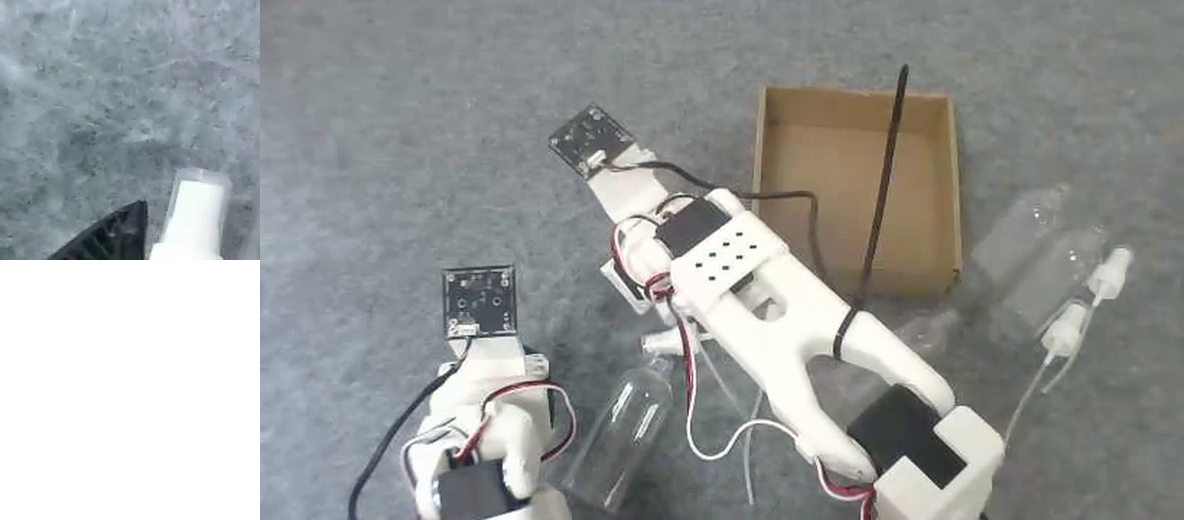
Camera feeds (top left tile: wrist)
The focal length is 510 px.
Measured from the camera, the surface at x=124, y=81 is 17.7 centimeters away.
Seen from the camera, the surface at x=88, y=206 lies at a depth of 17.8 centimeters.
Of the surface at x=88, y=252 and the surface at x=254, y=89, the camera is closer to the surface at x=88, y=252.
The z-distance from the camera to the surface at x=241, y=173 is 17.2 centimeters.
